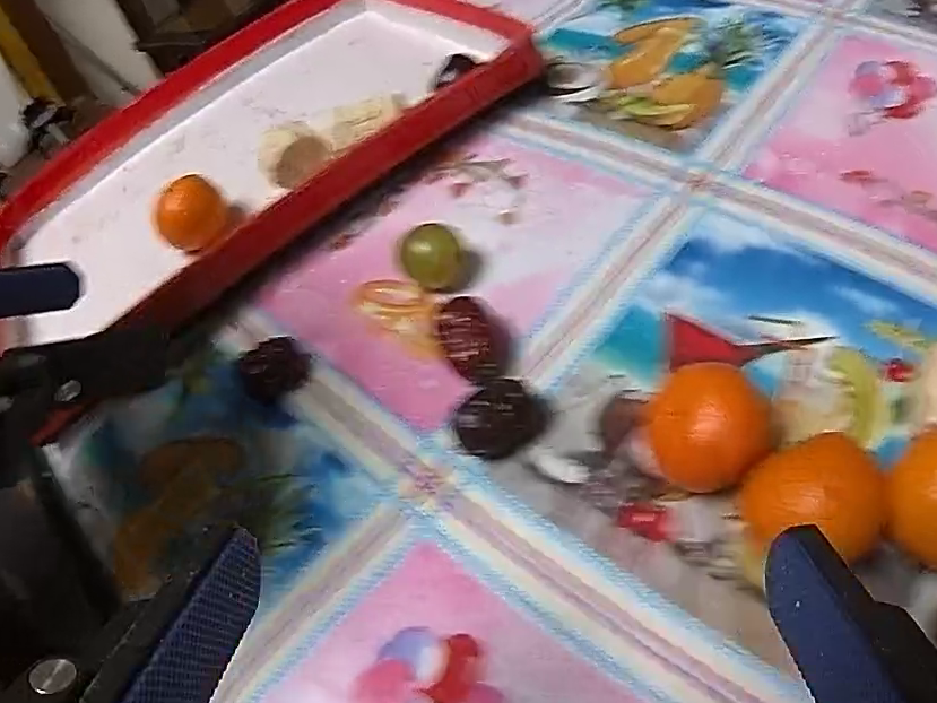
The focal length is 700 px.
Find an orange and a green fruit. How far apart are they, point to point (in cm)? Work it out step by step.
Orange: pixel (706, 416), depth ≈ 16.9 cm
Green fruit: pixel (431, 252), depth ≈ 24.5 cm
Difference across the image ≈ 9.2 cm
Depth difference = 24.5 - 16.9 = 7.6 cm
Distance = √(difference across the image² + depth difference²) = √(9.2² + 7.6²) = 11.9 cm
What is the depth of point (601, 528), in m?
0.19
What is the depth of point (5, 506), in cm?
24.0
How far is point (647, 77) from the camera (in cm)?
31.0
